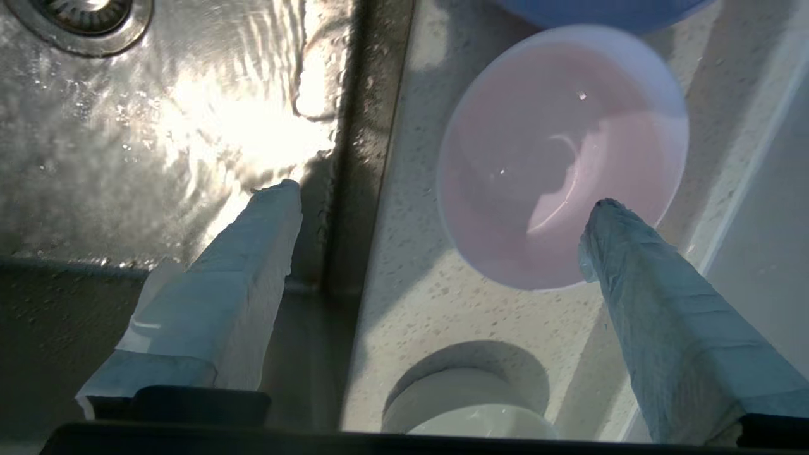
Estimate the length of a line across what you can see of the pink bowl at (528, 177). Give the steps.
True size ≈ 11.9 cm
Opposite edges: (449, 239), (669, 69)
Size in pixels = √((669 − 449)² + (239 − 69)²) = 278 px
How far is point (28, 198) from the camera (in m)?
0.391
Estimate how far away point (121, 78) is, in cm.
37.0
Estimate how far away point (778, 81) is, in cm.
19.0
